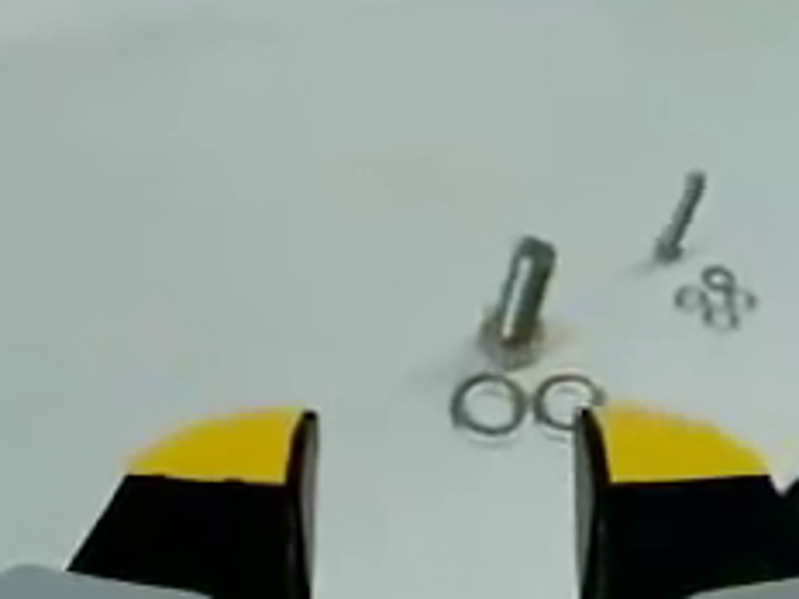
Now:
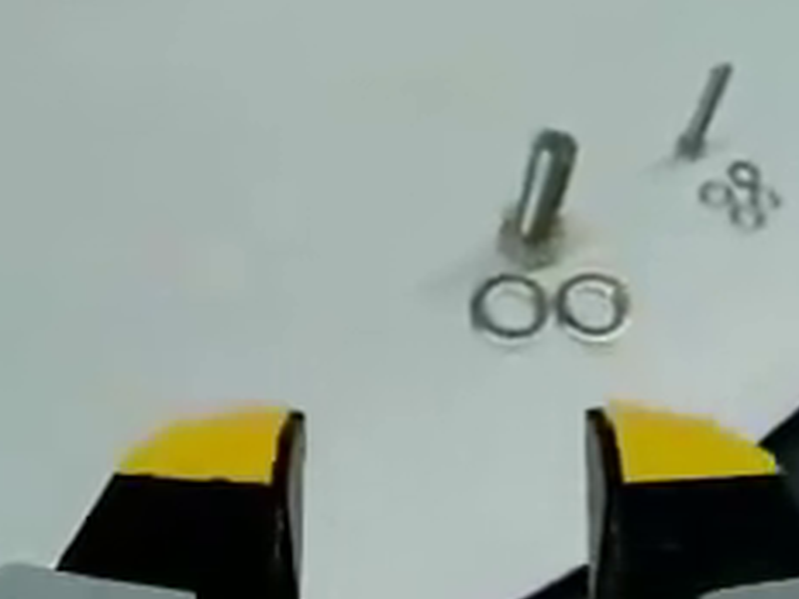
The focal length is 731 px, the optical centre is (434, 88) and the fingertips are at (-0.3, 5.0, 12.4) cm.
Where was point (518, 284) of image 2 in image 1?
[498, 383]
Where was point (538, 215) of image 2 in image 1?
[519, 318]
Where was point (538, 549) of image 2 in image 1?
out of view
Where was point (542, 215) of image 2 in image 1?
[522, 318]
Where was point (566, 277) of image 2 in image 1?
[544, 377]
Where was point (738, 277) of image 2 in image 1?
[712, 376]
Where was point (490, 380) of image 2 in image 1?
[470, 475]
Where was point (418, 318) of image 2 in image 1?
[400, 411]
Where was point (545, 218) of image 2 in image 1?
[525, 321]
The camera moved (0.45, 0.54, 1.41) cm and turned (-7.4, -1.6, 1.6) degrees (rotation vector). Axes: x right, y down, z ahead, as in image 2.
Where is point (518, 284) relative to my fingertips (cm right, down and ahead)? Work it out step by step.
In image 1: (498, 383)
Lens distortion: too large to triangulate
Depth by eye ≈ 31.9 cm
Right of the camera ≈ 3.8 cm
Down from the camera ≈ 8.8 cm
From the fingertips = (right, down, depth) - fingertips = (3.8, 8.8, 31.9) - (-0.3, 5.0, 12.4) = (4.1, 3.8, 19.5) cm
Between the fingers? no
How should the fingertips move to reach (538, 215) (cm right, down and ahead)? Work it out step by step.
In image 1: (519, 318)
Lens distortion: small
Without the rotation = (519, 318) rotated by (7.4, 1.6, -1.6) degrees = (542, 216)
Parallax in x = 542 - 538 = 4 px, too small to triangulate
Depth by eye ≈ 31.0 cm
Right of the camera = (x - centre x) · depth / focal length = (538 - 434) · 31.0 / 731 = 4.4 cm
Down from the camera = (y - centre y) · depth / focal length = (215 - 88) · 31.0 / 731 = 5.4 cm
From the fingertips = (right, down, depth) - fingertips = (4.4, 5.4, 31.0) - (-0.3, 5.0, 12.4) = (4.7, 0.4, 18.6) cm
Between the fingers? no
